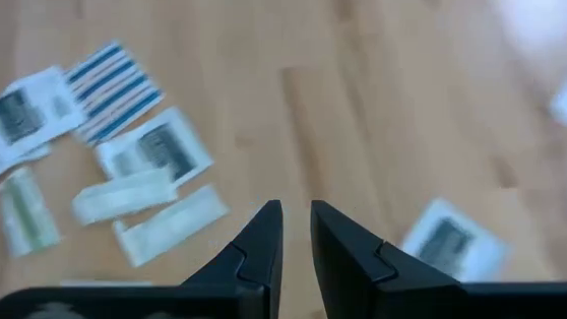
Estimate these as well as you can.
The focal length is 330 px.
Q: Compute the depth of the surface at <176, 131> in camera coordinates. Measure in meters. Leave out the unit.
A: 0.209
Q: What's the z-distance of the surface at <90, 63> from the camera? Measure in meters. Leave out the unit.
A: 0.222
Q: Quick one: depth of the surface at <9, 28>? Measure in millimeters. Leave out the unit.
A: 227
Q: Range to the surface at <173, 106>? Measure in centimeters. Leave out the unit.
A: 21.5
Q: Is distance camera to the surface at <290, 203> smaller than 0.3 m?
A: Yes
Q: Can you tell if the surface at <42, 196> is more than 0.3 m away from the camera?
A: No
